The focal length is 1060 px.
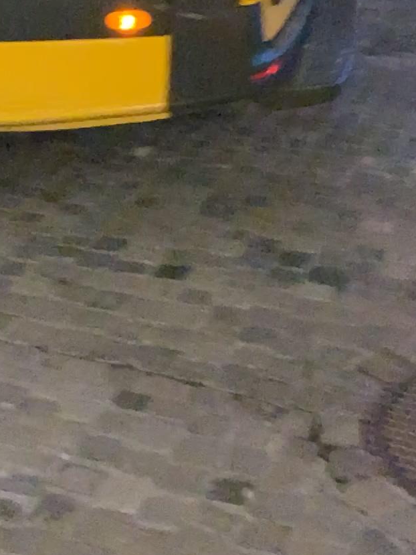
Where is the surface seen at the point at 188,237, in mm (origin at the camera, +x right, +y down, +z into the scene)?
(-58, -119, 3168)

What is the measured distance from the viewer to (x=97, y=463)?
2.19 m

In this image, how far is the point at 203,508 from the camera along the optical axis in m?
2.05

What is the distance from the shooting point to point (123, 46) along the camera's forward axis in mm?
2803

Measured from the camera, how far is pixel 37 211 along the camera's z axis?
3336 millimetres

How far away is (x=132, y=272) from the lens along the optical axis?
2976 millimetres

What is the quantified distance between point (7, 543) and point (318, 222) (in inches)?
64.1

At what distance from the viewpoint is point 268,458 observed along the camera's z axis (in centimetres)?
221

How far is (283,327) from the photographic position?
270 cm

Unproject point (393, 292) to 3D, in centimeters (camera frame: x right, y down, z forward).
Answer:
(50, 4, 286)

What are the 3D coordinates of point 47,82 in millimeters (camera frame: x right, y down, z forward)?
(-430, -524, 2874)

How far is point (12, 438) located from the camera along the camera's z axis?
7.46 ft

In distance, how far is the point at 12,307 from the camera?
2808mm
